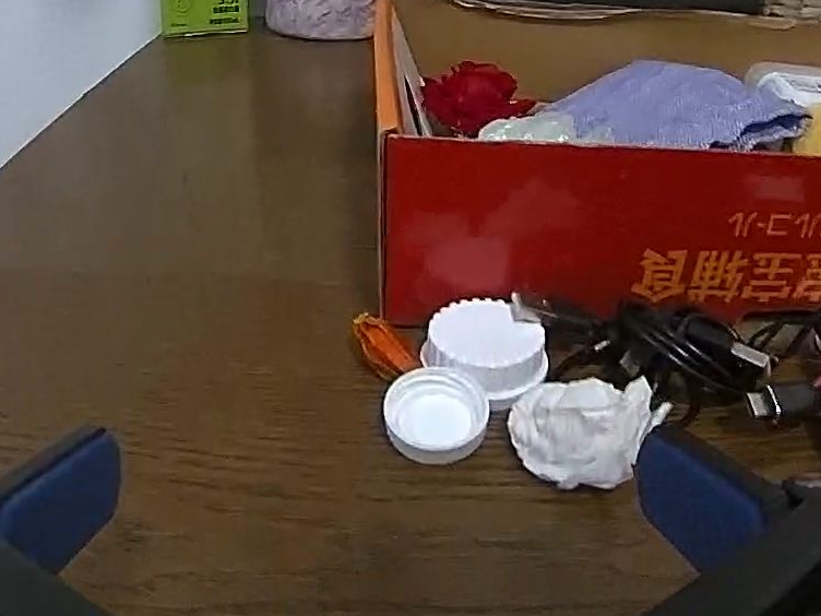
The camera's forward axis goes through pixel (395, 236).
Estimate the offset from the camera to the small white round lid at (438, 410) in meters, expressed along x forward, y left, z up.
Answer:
(0.228, -0.017, -0.051)
